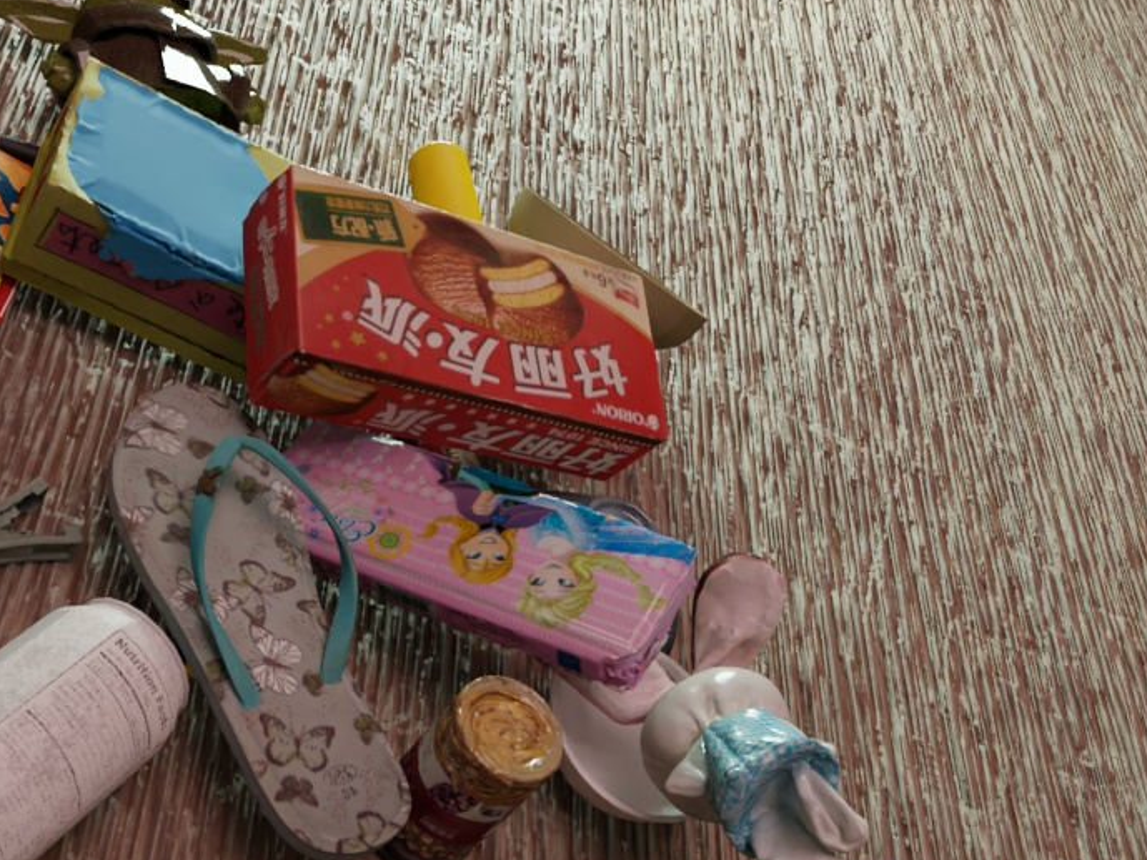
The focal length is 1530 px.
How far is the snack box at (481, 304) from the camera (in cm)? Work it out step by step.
Edge pixels: (243, 283), (661, 387)
Actual span: about 23.5 cm
Span in pixels = sqrt((661 - 243)^2 + (387 - 283)^2) = 431 px
Distance from the camera = focal length * actual span / span in pixels = 1530 * 23.5 / 431 = 83.4 cm
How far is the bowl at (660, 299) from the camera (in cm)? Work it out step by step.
Edge pixels: (513, 200), (689, 338)
Actual span: about 15.0 cm
Span in pixels = sqrt((689 - 513)^2 + (338 - 200)^2) = 224 px
Distance from the camera = focal length * actual span / span in pixels = 1530 * 15.0 / 224 = 102.5 cm
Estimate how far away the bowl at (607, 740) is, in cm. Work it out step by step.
Edge pixels: (660, 653), (660, 823)
Actual span: about 9.2 cm
Span in pixels = 823 - 653 = 170 px
Distance from the camera = focal length * actual span / span in pixels = 1530 * 9.2 / 170 = 82.8 cm
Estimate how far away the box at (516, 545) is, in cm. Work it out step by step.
Edge pixels: (286, 451), (683, 608)
Actual span: about 22.1 cm
Span in pixels = sqrt((683 - 286)^2 + (608 - 451)^2) = 427 px
Distance from the camera = focal length * actual span / span in pixels = 1530 * 22.1 / 427 = 79.2 cm
